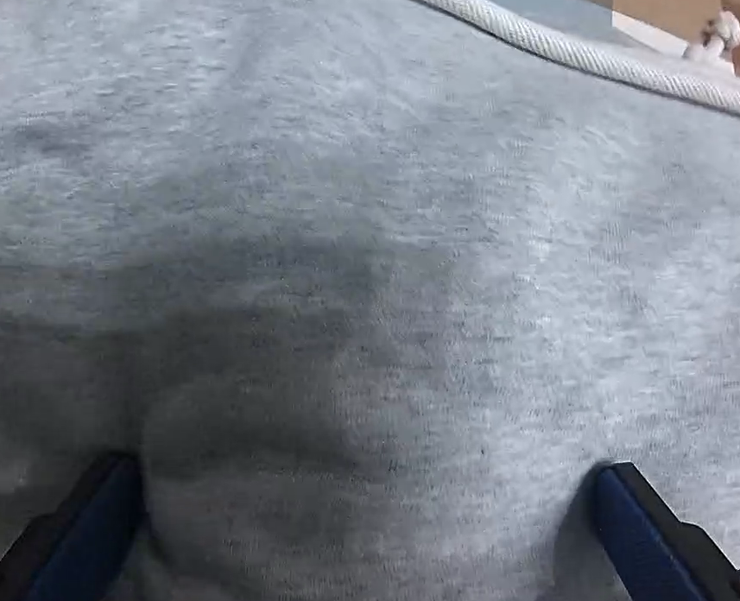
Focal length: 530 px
Q: Along the viewing direction, how far away is the point at 135,594 in centimetres?
A: 9 centimeters.
Q: In this image, which is closer: the point at 492,519 or the point at 687,581?
A: Should be the point at 687,581.
Q: What's the camera depth reading for the point at 111,308 in centimetres?
A: It's roughly 11 centimeters from the lens.
Q: distance from camera to the point at 230,299 in centimetres?
A: The depth is 11 centimeters.
Q: What's the camera's distance to the point at 118,245 in centimetres?
A: It's about 11 centimeters away.
Q: Give me the depth of the point at 303,295. Give it in centimetres.
A: It's roughly 11 centimeters from the lens.
Q: how far is it the point at 111,308 to the point at 303,295
Give it in centimetres.
A: It comes to 4 centimeters.
Q: I need the actual distance from the point at 135,594 to the point at 118,245, not the on-screen one. Give it in centimetres.
A: It comes to 8 centimeters.
